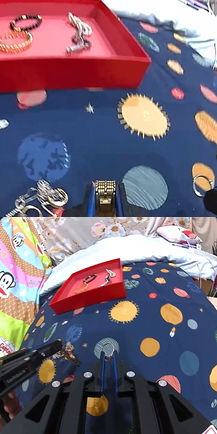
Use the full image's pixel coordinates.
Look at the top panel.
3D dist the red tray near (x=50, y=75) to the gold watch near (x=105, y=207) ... 0.17 m
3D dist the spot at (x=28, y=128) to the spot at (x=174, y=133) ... 0.18 m
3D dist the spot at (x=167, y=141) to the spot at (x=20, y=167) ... 0.17 m
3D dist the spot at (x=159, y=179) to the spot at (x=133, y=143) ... 0.05 m
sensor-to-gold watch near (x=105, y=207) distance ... 0.12 m
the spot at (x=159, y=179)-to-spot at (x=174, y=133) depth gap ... 0.05 m
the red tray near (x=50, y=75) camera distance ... 0.24 m
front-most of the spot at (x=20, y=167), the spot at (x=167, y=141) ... the spot at (x=20, y=167)
